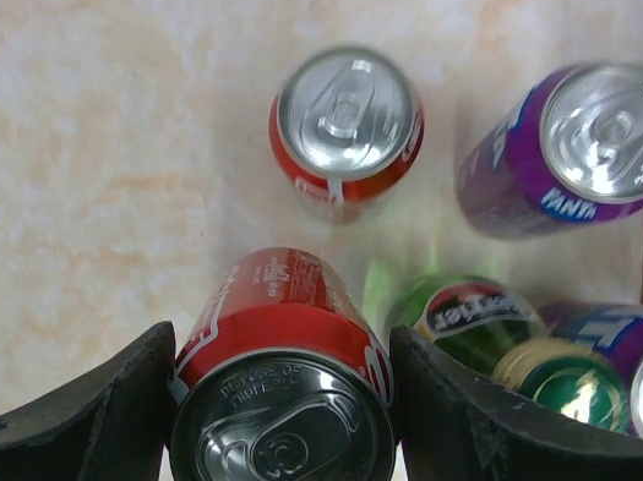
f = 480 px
The Euclidean distance from the red cola can at x=345, y=121 to the purple Fanta can at x=577, y=156 measures 0.088 m.
The camera is separated from the purple Fanta can at x=577, y=156 by 0.178 m.
The span of the red cola can at x=345, y=121 from edge to edge is 0.060 m.
